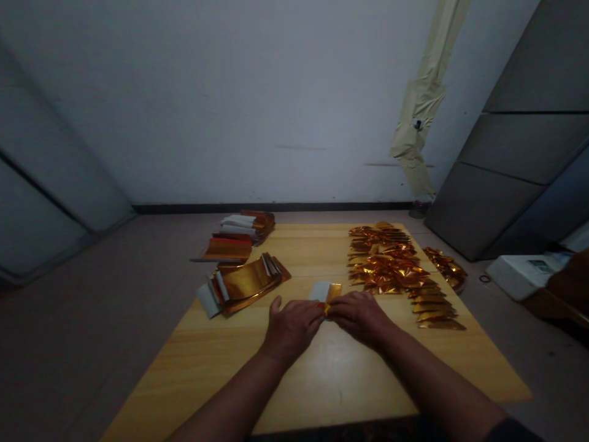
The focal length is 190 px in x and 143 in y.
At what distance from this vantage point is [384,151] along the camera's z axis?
1.385 metres

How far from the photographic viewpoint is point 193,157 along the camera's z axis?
5.308ft

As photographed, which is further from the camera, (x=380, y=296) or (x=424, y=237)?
(x=424, y=237)

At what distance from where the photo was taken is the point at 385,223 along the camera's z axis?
2.253ft

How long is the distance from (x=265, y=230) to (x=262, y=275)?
21.8 centimetres

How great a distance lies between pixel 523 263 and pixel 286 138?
72.26 inches

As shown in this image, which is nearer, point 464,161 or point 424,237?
point 464,161

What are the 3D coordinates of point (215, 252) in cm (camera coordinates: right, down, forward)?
(-22.5, 12.4, 65.4)

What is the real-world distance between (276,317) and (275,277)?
127 millimetres

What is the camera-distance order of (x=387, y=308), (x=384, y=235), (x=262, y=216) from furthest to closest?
(x=262, y=216) → (x=384, y=235) → (x=387, y=308)

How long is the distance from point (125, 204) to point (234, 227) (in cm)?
170.3

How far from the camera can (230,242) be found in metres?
0.635

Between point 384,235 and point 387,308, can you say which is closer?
point 387,308

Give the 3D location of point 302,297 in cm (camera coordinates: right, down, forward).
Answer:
(2.1, 23.1, 45.2)

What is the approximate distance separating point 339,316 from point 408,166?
1.633m

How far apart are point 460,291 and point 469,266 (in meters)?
0.383

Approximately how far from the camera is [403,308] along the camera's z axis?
0.386 metres

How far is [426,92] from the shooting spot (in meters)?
1.079

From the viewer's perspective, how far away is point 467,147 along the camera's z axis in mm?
951

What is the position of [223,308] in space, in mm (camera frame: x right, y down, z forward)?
(-137, 234, 442)

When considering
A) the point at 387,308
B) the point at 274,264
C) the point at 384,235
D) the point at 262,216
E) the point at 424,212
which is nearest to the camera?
the point at 387,308

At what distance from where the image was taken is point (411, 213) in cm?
163.7

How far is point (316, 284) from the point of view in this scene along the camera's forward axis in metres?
0.483
